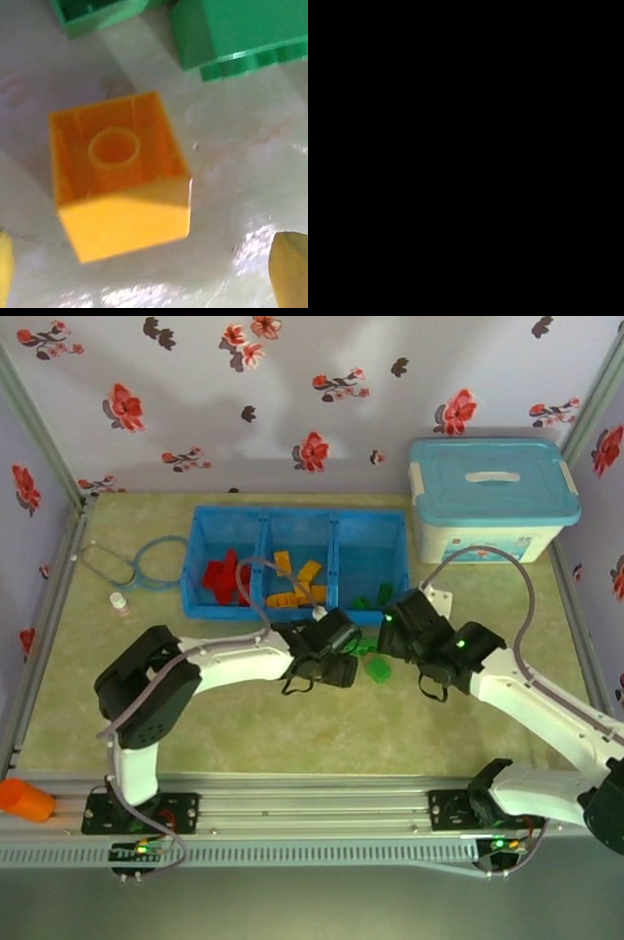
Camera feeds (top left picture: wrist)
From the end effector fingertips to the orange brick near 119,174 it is 1.7 centimeters.
